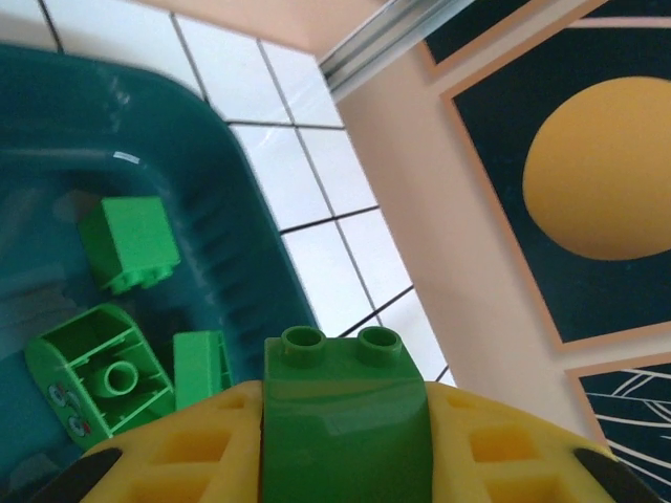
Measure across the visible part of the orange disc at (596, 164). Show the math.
True span ≈ 17.6 cm
Endpoints: (596, 84), (596, 259)
Span in the image = 259 - 84 = 175 px
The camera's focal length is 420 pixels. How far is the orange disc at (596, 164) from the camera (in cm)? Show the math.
Depth = focal length * true span / span in the image = 420 * 17.6 / 175 = 42.2 cm
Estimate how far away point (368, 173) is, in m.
0.545
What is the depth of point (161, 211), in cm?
22.3
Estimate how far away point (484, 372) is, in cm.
51.3
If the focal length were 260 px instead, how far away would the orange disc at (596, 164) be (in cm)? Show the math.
Depth = focal length * true span / span in the image = 260 * 17.6 / 175 = 26.1 cm
